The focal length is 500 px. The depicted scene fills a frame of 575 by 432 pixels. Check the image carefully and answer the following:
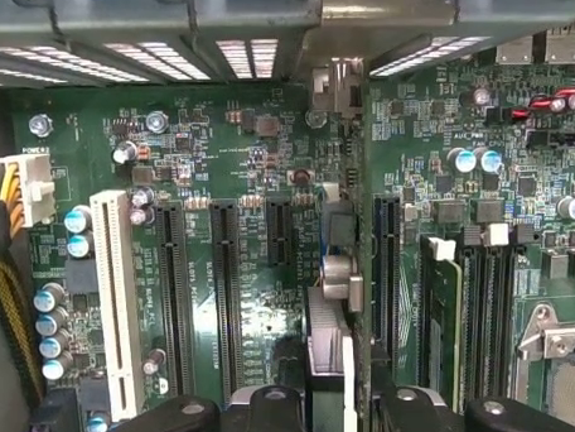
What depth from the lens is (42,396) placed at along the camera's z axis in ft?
0.64

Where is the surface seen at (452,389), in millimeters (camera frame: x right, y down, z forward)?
(58, 62, 175)

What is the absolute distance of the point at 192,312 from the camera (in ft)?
0.64

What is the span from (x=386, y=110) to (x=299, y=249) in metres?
0.06

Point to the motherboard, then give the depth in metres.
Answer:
(241, 148), 0.186 metres

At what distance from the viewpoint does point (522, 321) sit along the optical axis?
20.4cm

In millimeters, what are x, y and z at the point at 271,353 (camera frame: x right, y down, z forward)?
(-6, 55, 200)

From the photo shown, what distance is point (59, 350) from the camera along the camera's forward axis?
18.9cm

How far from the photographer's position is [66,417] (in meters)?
0.19

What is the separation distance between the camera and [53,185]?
0.586ft

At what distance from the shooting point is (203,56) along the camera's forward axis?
10.9 centimetres

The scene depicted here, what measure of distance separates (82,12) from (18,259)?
0.432ft

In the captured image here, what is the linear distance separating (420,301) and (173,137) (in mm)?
115

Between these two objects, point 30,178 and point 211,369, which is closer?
point 30,178

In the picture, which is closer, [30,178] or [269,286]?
[30,178]

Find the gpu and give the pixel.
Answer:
[331,363]

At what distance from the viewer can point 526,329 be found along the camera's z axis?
20.3 centimetres

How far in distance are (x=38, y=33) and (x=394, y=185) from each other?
14.0cm

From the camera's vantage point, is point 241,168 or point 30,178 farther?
point 241,168
